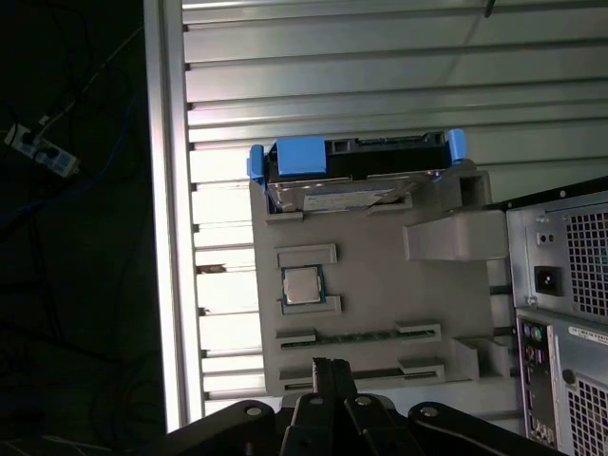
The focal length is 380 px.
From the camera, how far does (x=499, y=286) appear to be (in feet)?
1.187

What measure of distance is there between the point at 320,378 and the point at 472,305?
27.6 centimetres

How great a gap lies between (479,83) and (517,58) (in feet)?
0.155

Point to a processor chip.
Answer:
[302, 285]

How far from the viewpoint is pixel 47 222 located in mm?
1164

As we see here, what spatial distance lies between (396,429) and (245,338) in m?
0.282

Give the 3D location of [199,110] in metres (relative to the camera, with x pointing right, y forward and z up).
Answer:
(-0.102, 0.366, 0.120)

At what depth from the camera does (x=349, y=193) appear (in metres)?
0.251

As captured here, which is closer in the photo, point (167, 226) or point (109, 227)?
point (167, 226)

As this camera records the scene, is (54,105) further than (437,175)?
Yes

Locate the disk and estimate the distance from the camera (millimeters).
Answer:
[351,176], 208 millimeters

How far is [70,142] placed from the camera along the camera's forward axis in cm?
118.5

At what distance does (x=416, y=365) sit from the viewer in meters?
0.336

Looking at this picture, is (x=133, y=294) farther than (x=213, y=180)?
Yes

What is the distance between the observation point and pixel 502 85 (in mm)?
372

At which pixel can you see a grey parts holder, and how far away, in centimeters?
[380, 313], 35.1 centimeters

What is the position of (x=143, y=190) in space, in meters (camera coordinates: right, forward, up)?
(-0.507, 1.186, 0.135)

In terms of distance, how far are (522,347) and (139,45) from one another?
52.92 inches

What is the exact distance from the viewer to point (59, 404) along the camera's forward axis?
1.152 m

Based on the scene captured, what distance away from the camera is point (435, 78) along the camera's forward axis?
0.371 meters
